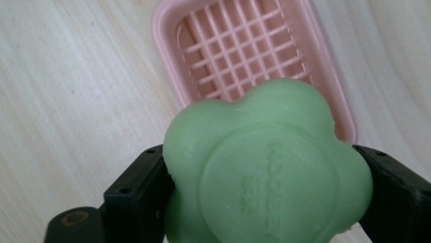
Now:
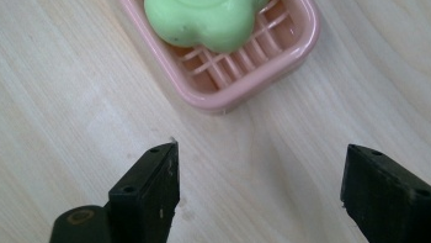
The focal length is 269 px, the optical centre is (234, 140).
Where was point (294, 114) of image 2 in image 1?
hidden
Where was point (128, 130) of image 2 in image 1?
hidden
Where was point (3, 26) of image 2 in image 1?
[46, 76]
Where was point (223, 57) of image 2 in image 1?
hidden
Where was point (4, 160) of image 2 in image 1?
[33, 204]
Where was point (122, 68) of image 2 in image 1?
[159, 134]
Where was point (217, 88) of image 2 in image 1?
hidden
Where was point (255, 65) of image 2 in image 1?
hidden
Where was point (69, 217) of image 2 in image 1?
on the gripper
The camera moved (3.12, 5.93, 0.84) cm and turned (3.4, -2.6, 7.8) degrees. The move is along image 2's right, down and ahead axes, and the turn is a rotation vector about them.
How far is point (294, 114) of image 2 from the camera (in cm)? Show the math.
In image 1: hidden, so can't triangulate
Depth by eye ≈ 17.2 cm
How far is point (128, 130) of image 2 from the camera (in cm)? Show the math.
In image 1: hidden, so can't triangulate
Depth by eye ≈ 17.5 cm
